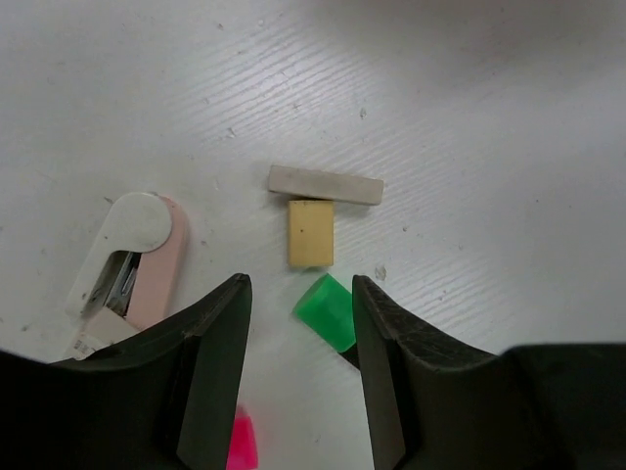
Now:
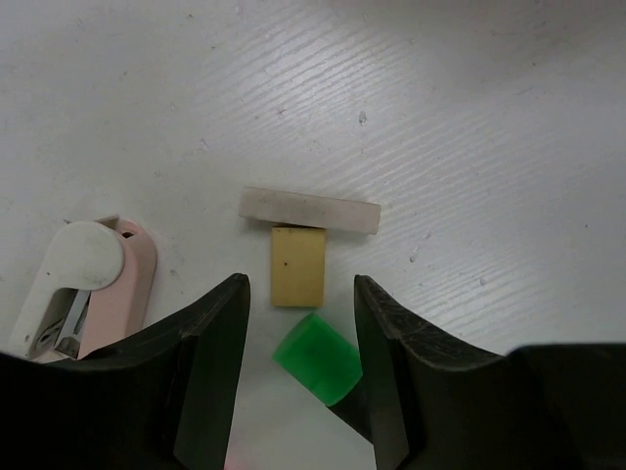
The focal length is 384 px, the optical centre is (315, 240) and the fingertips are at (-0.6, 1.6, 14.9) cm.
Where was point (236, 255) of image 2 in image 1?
[259, 225]
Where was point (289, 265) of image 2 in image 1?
[304, 232]
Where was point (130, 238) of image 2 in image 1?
[174, 208]
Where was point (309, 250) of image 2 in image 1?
[321, 219]
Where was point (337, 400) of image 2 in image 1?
[347, 349]
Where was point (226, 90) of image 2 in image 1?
[250, 88]
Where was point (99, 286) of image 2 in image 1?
[150, 248]
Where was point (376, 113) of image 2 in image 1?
[373, 109]
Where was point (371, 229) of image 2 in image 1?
[376, 200]
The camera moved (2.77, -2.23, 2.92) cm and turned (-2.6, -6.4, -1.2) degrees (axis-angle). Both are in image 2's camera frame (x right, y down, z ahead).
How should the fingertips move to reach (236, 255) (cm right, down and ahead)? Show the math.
Match in image 1: (259, 225)
Lens distortion: small
With the camera's turn undone = (259, 225) rotated by (2.6, 6.4, 1.2) degrees = (303, 207)
Shift in x = 303 - 236 = 67 px
Pixels from centre = 303 - 315 = -12 px
Depth = (focal length · move right - pixels from centre · move ahead) / shift = (384 · 2.77 - (-12) · 2.92) / 67 = (1063.68 - (-35.04)) / 67 = 1098.72 / 67 = 16.4 cm
Right of the camera = (x - centre x) · depth / focal length = (236 - 315) · 16.4 / 384 = -3.4 cm
Down from the camera = (y - centre y) · depth / focal length = (255 - 240) · 16.4 / 384 = 0.6 cm
Offset = (right, down, depth) - fingertips = (-3.4, 0.6, 16.4) - (-0.6, 1.6, 14.9) = (-2.8, -1.0, 1.5) cm
Is that point where the fingertips would close? no
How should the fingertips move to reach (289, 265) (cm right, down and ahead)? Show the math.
Match in image 1: (304, 232)
Lens distortion: small
With the camera's turn undone = (304, 232) rotated by (2.6, 6.4, 1.2) degrees = (347, 215)
Shift in x = 347 - 289 = 58 px
Pixels from centre = 347 - 315 = 32 px
Depth = (focal length · move right - pixels from centre · move ahead) / shift = (384 · 2.77 - 32 · 2.92) / 58 = (1063.68 - 93.44) / 58 = 970.24 / 58 = 16.7 cm
Right of the camera = (x - centre x) · depth / focal length = (289 - 315) · 16.7 / 384 = -1.1 cm
Down from the camera = (y - centre y) · depth / focal length = (265 - 240) · 16.7 / 384 = 1.1 cm
Offset = (right, down, depth) - fingertips = (-1.1, 1.1, 16.7) - (-0.6, 1.6, 14.9) = (-0.5, -0.5, 1.8) cm
Is that point where the fingertips would close? no
